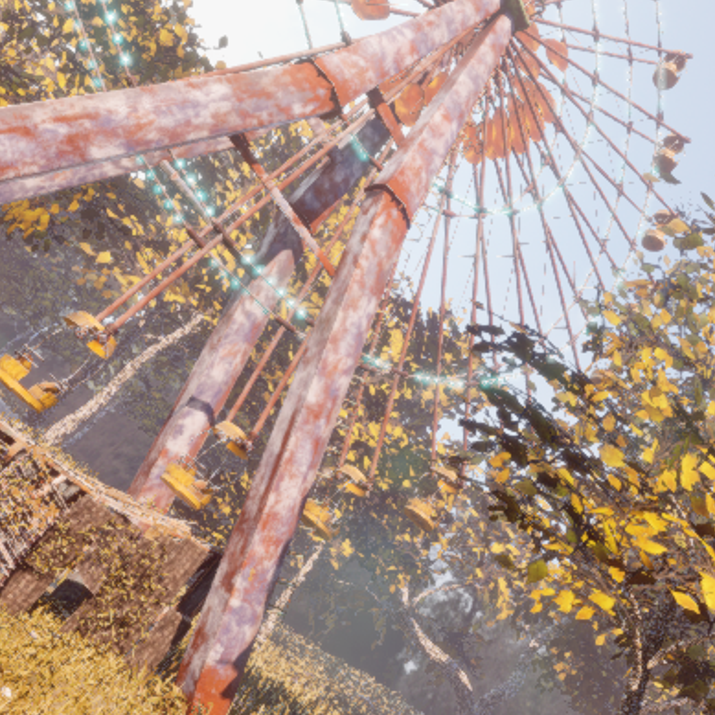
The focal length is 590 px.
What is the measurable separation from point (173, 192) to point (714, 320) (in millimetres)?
40428

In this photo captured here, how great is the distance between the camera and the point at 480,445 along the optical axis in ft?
36.5

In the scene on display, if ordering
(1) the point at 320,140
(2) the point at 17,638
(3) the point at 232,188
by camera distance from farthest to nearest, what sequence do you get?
1. (3) the point at 232,188
2. (1) the point at 320,140
3. (2) the point at 17,638

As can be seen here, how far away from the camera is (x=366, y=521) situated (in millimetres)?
47433

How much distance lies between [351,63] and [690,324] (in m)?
12.6

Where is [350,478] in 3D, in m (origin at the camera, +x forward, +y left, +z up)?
(24.36, 0.14, -4.94)

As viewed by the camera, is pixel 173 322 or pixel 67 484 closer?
pixel 67 484

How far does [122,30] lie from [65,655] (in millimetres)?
24175

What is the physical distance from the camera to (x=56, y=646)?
50.4ft

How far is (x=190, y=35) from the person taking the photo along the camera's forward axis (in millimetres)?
29617

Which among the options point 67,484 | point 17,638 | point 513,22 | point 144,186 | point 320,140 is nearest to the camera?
point 17,638

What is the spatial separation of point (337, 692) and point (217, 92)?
51.9m

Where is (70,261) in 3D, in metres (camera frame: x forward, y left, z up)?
(75.86, 33.40, 11.47)

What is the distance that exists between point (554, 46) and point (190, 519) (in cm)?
3391

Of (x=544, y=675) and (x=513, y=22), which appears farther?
(x=544, y=675)

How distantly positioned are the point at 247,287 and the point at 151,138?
31.2 ft

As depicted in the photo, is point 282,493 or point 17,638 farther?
point 282,493

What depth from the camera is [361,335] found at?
1857 cm

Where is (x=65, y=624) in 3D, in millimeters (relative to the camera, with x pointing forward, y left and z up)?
(16096, 7190, -6706)

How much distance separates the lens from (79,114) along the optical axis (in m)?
13.4

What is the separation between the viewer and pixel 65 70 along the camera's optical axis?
1077 inches

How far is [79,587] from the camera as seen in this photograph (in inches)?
797

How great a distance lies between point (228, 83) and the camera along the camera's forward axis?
51.3 feet
